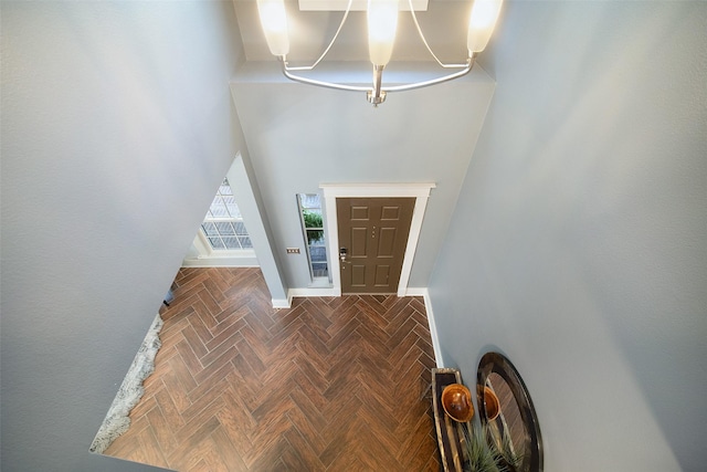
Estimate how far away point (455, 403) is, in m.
2.740
